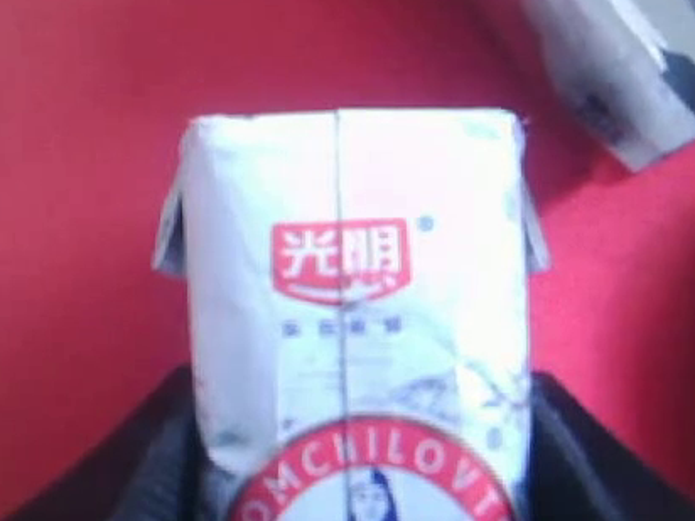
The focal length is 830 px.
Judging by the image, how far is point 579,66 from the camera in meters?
0.12

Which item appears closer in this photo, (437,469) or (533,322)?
(437,469)

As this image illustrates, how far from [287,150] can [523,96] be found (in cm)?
7.1

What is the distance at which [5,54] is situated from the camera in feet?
0.47

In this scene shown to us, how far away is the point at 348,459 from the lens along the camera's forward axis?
3.49 inches

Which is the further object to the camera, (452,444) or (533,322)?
(533,322)

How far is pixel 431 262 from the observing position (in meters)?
0.09

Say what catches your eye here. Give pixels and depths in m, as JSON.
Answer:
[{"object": "milk carton", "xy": [351, 263], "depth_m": 0.092}]

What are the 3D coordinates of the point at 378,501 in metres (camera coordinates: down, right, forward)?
(0.024, 0.003, 0.084)

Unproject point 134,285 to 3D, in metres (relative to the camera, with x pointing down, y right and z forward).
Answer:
(0.004, -0.036, 0.141)

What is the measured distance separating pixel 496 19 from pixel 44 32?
78mm

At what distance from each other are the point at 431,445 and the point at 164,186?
0.242 ft

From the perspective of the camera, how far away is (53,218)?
0.14 m

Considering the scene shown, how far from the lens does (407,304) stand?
9.2cm

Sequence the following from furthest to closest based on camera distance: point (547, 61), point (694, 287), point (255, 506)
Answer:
point (694, 287)
point (547, 61)
point (255, 506)

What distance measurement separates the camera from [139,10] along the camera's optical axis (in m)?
0.15

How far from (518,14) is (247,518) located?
0.271ft

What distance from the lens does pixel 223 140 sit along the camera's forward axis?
0.316 ft
